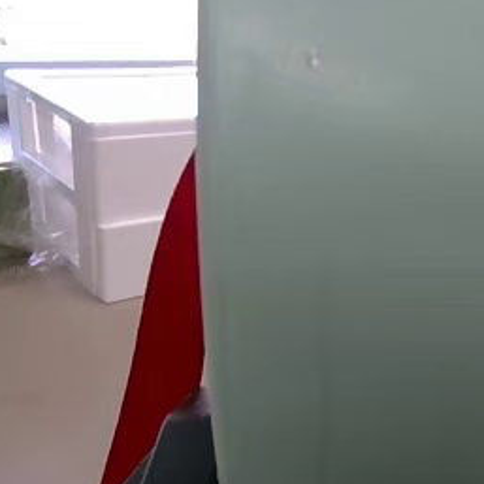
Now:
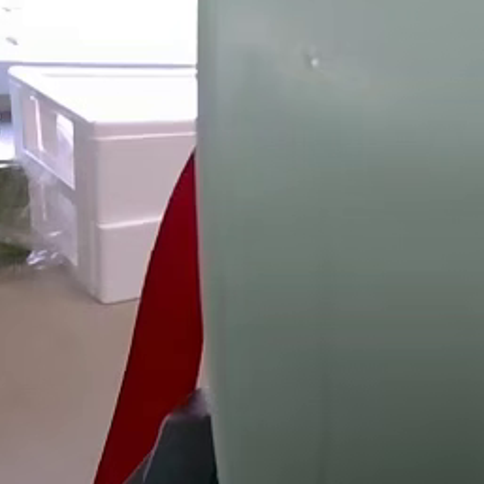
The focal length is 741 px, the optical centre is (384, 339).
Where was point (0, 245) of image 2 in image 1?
[2, 248]
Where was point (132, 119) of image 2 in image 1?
[130, 119]
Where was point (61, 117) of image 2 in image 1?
[58, 118]
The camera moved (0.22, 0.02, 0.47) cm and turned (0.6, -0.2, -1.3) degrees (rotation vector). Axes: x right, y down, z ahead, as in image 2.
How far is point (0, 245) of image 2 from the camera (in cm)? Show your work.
Match in image 1: (2, 248)
Lens distortion: small
Corrected for the turn = (2, 248) rotated by (-0.6, 0.2, 1.3) degrees = (8, 247)
Disparity in x = 8 - 0 = 8 px, too small to triangulate
Depth ~ 43.4 cm
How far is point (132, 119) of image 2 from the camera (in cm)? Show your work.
Match in image 1: (130, 119)
Lens distortion: small
Corrected for the turn = (130, 119) rotated by (-0.6, 0.2, 1.3) degrees = (139, 122)
Disparity in x = 139 - 132 = 7 px, too small to triangulate
Depth ~ 39.8 cm
